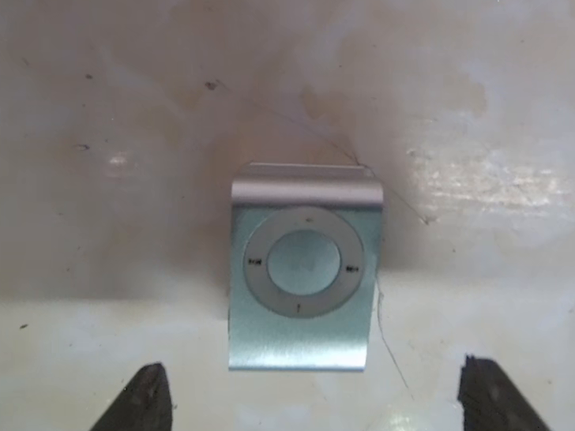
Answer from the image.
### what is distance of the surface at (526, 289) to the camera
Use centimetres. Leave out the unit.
12.3

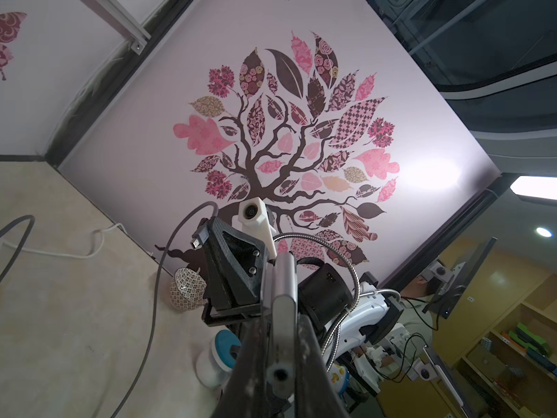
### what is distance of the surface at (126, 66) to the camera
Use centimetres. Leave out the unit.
64.5

